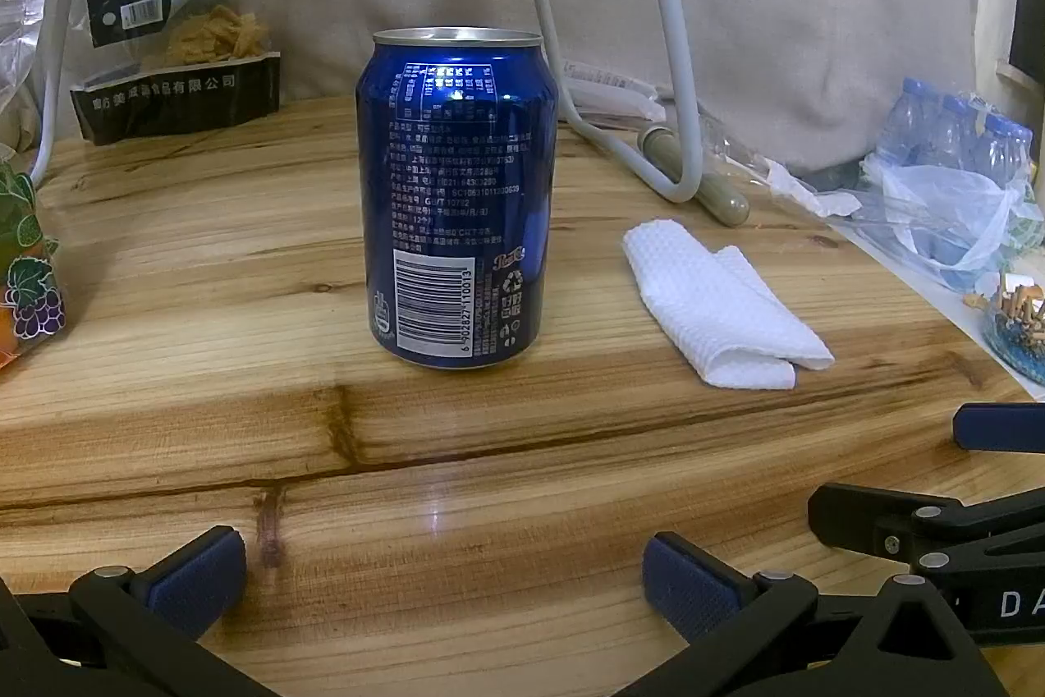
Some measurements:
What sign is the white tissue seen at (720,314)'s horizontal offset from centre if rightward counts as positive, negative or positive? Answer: positive
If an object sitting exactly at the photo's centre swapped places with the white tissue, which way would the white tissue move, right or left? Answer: left
